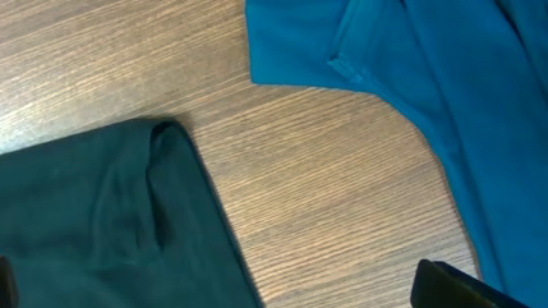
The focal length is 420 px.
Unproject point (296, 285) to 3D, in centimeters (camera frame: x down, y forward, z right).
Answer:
(9.8, 32.0, 1.6)

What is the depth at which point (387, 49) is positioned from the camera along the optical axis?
311 millimetres

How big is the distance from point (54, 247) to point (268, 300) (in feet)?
0.579

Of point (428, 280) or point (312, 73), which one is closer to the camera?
point (428, 280)

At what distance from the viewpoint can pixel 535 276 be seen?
1.027 feet

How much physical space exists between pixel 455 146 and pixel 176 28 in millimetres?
226

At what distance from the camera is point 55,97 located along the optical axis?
0.320m

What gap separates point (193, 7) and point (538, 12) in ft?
0.825

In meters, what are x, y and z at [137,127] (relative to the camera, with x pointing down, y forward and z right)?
(-0.021, 0.320, -0.109)

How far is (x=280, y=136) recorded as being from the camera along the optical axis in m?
0.319

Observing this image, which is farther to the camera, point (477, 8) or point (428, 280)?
point (477, 8)

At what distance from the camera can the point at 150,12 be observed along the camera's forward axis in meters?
0.318

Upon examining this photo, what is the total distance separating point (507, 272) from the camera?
313mm

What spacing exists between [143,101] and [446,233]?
247 millimetres

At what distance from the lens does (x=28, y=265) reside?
0.322 meters

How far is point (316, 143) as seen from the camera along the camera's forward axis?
1.045 feet

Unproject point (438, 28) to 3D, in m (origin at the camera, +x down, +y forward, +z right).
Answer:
(-0.091, 0.311, 0.118)

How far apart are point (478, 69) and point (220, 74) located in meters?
0.187

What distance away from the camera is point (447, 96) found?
311mm
